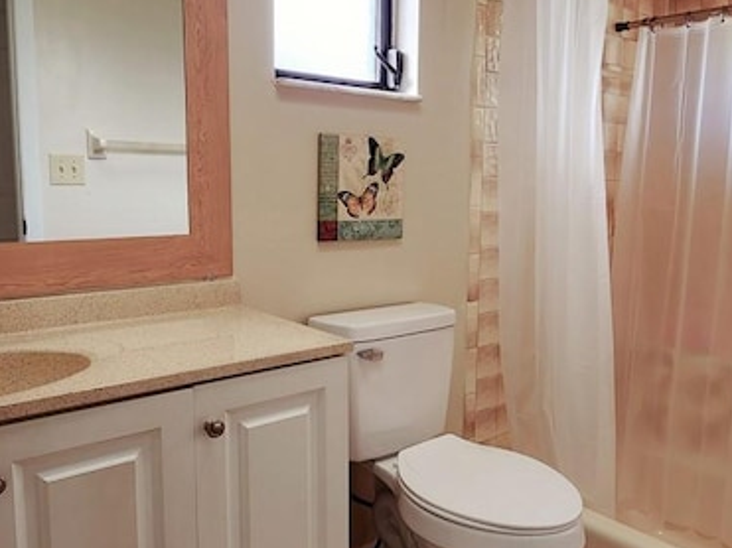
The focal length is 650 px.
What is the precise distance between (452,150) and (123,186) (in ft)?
3.29

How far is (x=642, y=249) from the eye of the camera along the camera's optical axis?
222 cm

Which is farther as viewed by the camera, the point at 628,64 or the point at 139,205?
the point at 628,64

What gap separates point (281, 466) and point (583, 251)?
112cm

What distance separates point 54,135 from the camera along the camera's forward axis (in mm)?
1527

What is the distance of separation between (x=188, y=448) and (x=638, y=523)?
5.50 feet

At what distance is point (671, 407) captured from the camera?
84.0 inches

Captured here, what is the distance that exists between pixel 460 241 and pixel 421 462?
78 centimetres

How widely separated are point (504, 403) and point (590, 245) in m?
0.72

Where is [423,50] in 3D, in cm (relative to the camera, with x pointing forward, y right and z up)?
(198, 18, 69)

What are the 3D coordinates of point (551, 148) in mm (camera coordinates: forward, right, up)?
(1974, 581, 392)

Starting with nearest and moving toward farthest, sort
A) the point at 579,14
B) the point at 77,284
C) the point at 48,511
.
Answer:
1. the point at 48,511
2. the point at 77,284
3. the point at 579,14

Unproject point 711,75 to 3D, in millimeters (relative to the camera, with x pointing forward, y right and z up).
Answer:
(2007, 1130, 650)

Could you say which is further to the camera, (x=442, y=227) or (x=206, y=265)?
(x=442, y=227)

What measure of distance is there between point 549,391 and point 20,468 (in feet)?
4.98

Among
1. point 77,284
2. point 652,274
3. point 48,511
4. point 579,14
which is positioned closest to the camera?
point 48,511

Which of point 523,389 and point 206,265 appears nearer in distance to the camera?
point 206,265

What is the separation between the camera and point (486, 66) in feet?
7.01

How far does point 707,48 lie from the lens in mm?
2002

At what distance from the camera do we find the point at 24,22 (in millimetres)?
1474

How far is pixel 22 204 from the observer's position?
58.7 inches

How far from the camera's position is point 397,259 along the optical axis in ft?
6.66

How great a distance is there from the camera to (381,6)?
2.01m
